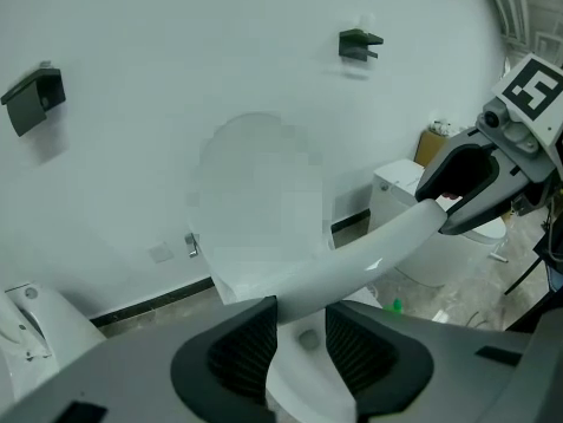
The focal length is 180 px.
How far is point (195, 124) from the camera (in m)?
0.492
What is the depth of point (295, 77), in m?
0.565
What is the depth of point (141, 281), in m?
0.646
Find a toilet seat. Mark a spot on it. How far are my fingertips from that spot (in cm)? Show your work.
Where the fingertips would meet: at (313, 292), depth ≈ 11.0 cm
Toilet seat: at (380, 242), depth ≈ 11.7 cm
Forward = object depth − fingertip depth = 11.7 − 11.0 = 0.7 cm
Right of the fingertips ≈ 4.7 cm
Down from the fingertips ≈ -3.1 cm
Straight-line distance = √(forward² + right² + down²) = √(0.7² + 4.7² + (-3.1)²) = 5.7 cm
